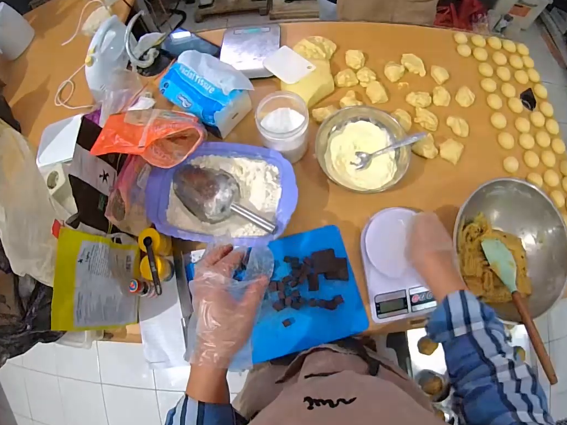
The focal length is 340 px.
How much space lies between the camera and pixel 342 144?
624mm

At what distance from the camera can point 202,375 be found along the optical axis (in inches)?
13.15

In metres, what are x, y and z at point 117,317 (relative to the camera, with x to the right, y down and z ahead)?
(-0.296, 0.177, 0.519)

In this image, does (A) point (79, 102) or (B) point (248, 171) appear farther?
(A) point (79, 102)

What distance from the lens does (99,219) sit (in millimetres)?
527

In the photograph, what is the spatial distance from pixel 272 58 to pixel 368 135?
282 millimetres

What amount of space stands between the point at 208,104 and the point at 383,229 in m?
0.398

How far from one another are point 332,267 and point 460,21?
5.849 ft

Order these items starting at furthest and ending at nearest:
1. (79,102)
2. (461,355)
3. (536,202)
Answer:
(79,102) → (536,202) → (461,355)

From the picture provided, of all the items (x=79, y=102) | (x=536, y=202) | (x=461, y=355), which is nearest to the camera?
(x=461, y=355)

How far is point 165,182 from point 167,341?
0.290 metres

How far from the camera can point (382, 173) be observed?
0.594m

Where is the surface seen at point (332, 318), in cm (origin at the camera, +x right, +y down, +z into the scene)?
(8.3, 18.4, 56.2)

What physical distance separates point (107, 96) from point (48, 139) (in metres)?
0.181

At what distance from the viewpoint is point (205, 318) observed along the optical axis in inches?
13.89

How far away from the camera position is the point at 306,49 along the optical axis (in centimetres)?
69.3

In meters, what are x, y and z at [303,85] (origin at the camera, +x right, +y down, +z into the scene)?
(0.036, -0.261, 0.660)

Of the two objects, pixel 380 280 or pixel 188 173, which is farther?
pixel 188 173

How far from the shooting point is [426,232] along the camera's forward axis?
461 millimetres

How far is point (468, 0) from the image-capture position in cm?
139.7

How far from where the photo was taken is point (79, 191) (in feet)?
1.541

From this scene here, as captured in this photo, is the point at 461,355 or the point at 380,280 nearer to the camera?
the point at 461,355

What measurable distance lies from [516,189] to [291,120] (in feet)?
1.472
